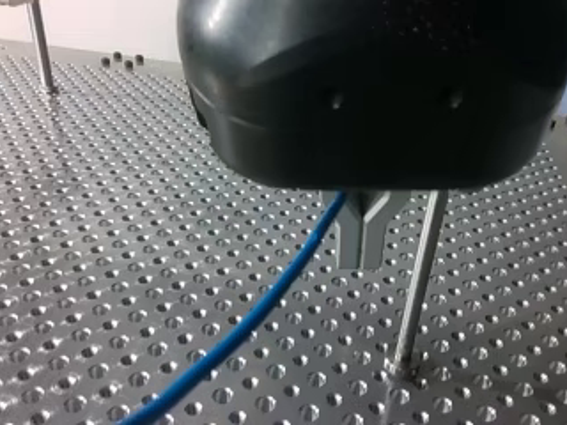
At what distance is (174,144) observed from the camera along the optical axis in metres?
0.488

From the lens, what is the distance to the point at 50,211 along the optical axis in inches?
14.96

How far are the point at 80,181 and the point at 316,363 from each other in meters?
0.248

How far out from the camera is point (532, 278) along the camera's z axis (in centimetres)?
34.0

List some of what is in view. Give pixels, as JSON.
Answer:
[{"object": "blue cable", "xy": [243, 326]}]

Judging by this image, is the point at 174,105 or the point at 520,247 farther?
the point at 174,105

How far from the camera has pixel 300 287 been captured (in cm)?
31.7

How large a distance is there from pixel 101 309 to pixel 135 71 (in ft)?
1.418

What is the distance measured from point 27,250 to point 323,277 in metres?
0.180

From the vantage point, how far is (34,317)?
0.286m

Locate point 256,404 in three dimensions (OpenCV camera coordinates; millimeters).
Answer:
(-12, 88, 244)

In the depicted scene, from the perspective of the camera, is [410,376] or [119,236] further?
[119,236]

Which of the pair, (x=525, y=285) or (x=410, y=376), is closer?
(x=410, y=376)

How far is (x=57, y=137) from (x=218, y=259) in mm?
231

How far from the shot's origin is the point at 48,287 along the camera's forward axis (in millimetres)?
309

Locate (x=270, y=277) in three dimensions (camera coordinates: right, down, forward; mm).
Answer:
(-8, 39, 326)

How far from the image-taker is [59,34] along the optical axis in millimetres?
826

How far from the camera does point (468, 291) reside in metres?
0.322
